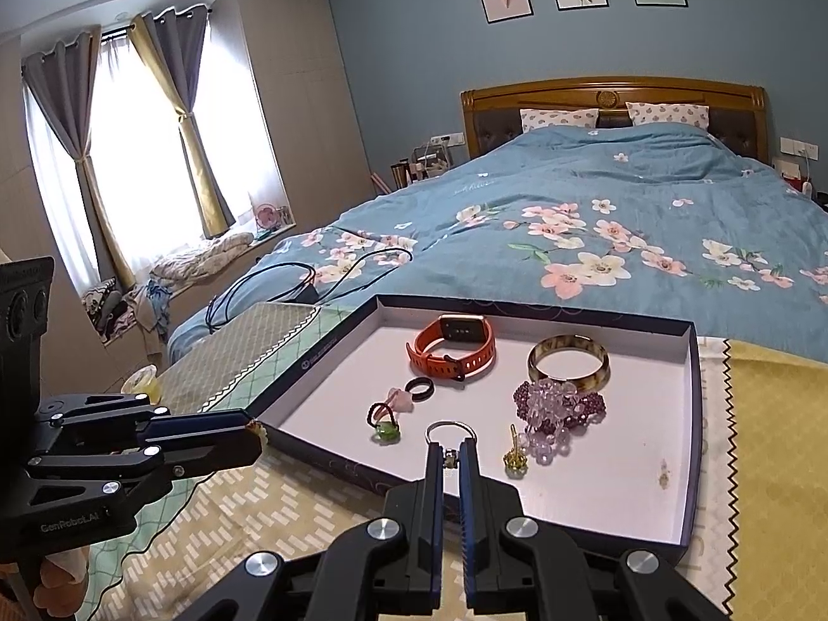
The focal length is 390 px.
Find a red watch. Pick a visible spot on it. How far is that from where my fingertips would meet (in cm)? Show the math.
Where the fingertips would meet: pixel (450, 465), depth ≈ 12.9 cm
Red watch: pixel (450, 327), depth ≈ 33.8 cm
Ahead = object depth - fingertip depth = 33.8 - 12.9 = 20.9 cm
Right of the fingertips ≈ 0.2 cm
Down from the fingertips ≈ -6.4 cm
Total distance = √(ahead² + right² + down²) = √(20.9² + 0.2² + (-6.4)²) = 21.9 cm
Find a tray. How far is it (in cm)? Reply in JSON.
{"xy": [623, 490], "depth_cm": 19.3}
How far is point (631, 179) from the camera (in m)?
1.09
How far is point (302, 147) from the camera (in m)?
2.23
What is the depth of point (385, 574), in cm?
7.0
